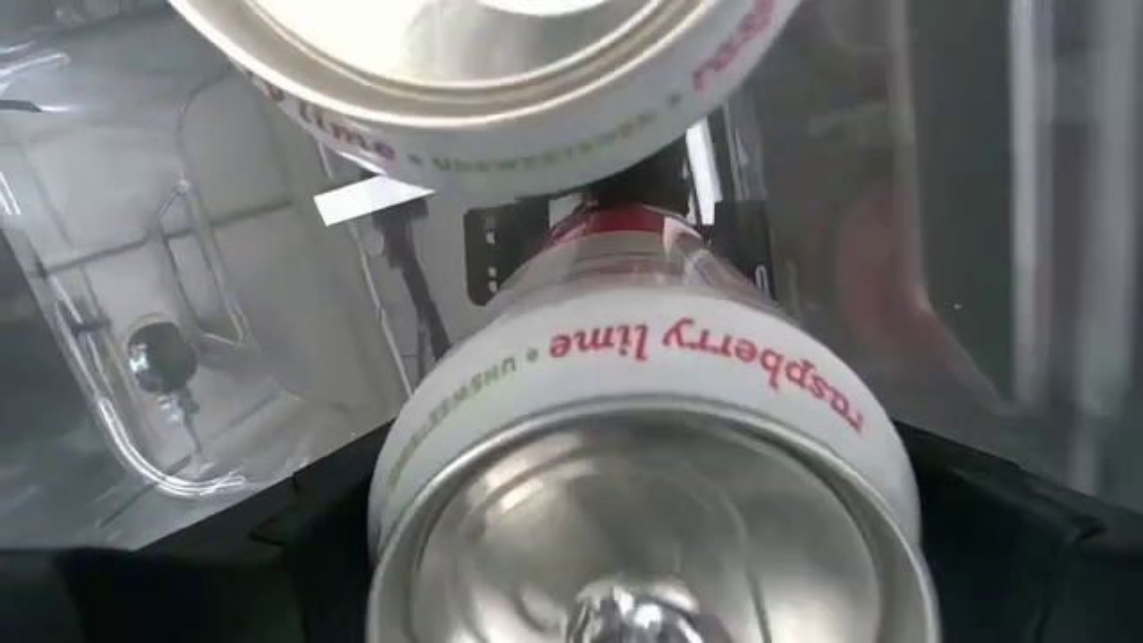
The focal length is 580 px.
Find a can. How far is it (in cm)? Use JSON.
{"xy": [645, 474], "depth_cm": 6.0}
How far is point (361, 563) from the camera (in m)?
0.072
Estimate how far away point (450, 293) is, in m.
0.176
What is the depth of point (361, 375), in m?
0.185
